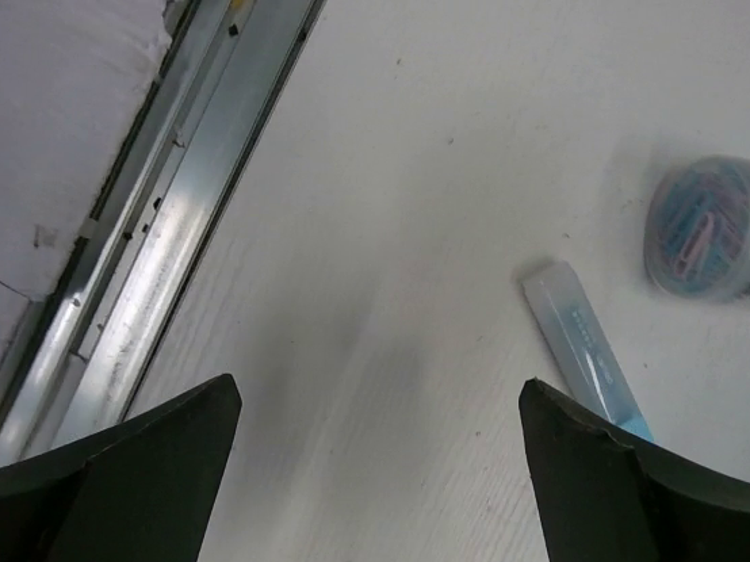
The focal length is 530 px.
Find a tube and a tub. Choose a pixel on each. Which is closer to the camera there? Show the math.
Tube: at (581, 351), depth ≈ 22.6 cm
Tub: at (723, 230), depth ≈ 20.1 cm
Depths: 20.1 < 22.6
Answer: tub
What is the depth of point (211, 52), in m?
0.211
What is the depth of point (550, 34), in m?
0.230
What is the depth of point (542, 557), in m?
0.239
